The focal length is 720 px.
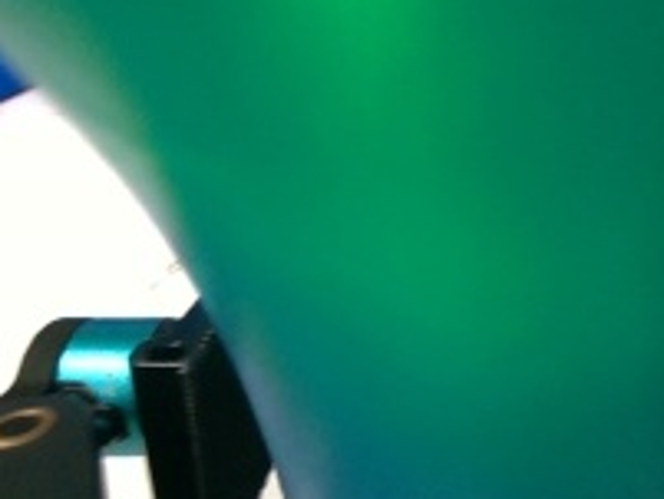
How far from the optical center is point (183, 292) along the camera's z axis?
22.8cm

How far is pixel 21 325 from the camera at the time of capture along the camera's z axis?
0.239m

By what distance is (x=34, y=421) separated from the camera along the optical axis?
7.0 cm

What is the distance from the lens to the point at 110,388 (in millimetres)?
79

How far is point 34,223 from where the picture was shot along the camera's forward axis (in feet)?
0.929

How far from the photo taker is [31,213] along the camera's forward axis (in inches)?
11.40

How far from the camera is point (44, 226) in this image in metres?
0.280

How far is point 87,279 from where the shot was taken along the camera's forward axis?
0.248 metres
